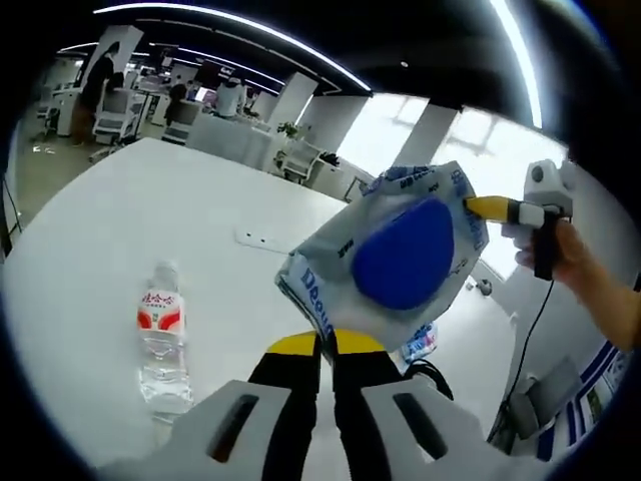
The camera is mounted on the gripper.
Input: Estimate how far from the lens the surface at <211, 181> is.
Output: about 21.6 inches
Input: Compute the depth of the flat white strip @ <262, 241> in camera coordinates.
Output: about 17.0 inches
Input: Less than 9 inches between the lens and the soft pack @ <386, 257>?
Output: yes
Input: Depth reading at the surface at <269, 106>?
Output: about 199.2 inches
Input: Which is at a greater distance from the camera, the surface at <300, 167> or the surface at <161, 297>?
Output: the surface at <300, 167>
